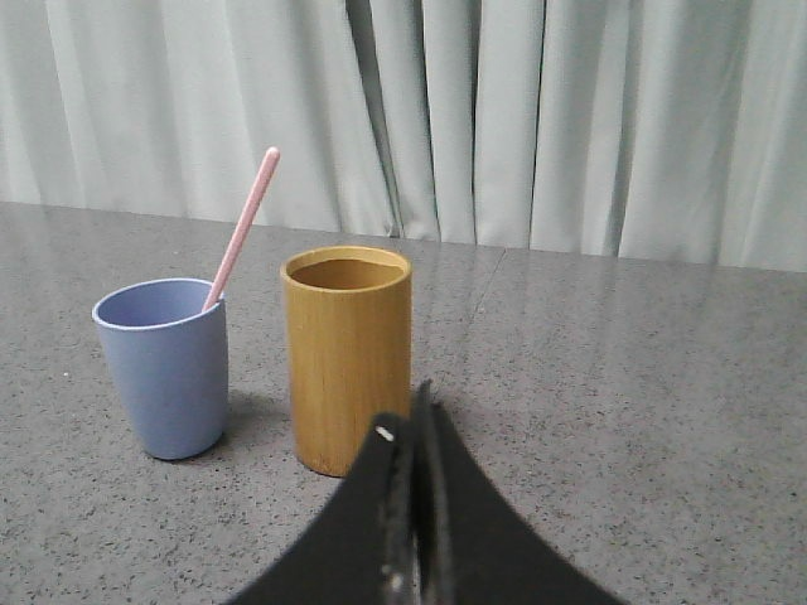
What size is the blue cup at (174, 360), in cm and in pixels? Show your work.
Real size ≈ 12.1 cm
Edge pixels: (149, 281), (203, 451)
Apparent size = √((203 - 149)² + (451 - 281)²) = 178 px
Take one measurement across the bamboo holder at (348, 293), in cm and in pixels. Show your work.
Real size ≈ 7.4 cm
Edge pixels: (289, 365), (410, 355)
Apparent size = √((410 - 289)² + (365 - 355)²) = 121 px
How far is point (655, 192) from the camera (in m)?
0.73
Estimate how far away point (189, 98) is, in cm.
89.0
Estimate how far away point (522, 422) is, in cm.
45.3
